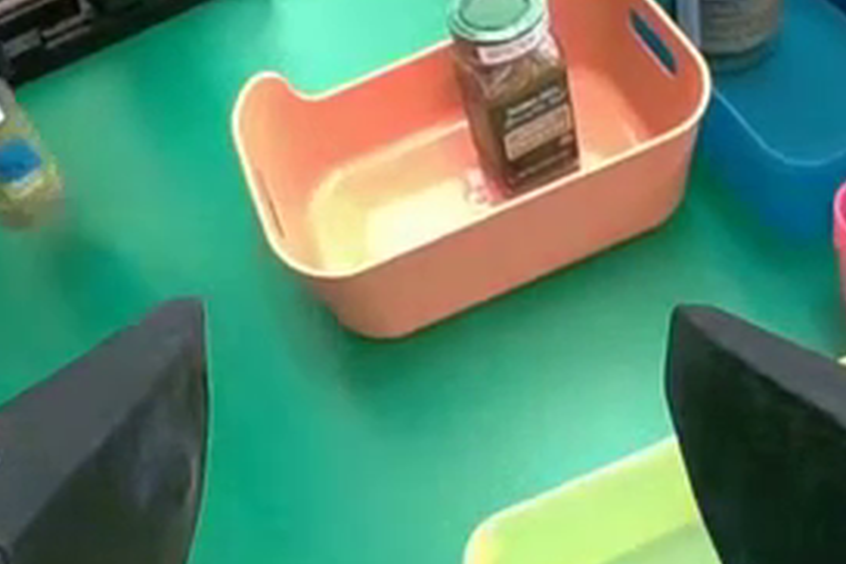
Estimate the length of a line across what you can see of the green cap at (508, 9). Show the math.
True size: about 4.3 cm
Edges: (450, 9), (546, 9)
Apparent size = 546 - 450 = 96 px
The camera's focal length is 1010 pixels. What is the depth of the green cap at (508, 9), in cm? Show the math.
Depth = focal length * true size / apparent size = 1010 * 4.3 / 96 = 45.2 cm
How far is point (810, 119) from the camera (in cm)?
50.1
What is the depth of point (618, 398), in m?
0.435
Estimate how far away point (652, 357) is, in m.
0.443
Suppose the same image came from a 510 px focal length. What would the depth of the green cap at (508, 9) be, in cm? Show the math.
Depth = focal length * true size / apparent size = 510 * 4.3 / 96 = 22.8 cm
